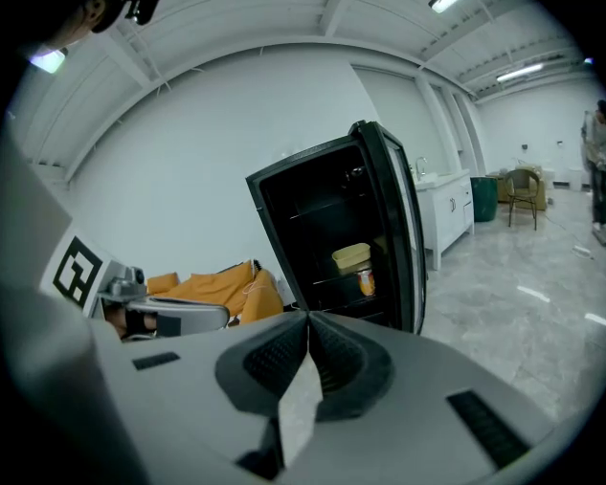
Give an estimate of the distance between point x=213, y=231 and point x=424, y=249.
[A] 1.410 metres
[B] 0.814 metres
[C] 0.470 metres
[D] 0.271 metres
A
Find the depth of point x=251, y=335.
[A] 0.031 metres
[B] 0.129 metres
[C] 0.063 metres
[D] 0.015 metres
C
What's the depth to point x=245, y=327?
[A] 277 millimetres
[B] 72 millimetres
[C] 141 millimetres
B
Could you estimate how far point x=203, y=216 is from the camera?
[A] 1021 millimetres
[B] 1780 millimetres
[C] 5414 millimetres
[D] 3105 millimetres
A
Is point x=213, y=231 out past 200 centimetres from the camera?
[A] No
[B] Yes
A
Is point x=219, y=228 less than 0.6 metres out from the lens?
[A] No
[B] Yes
A
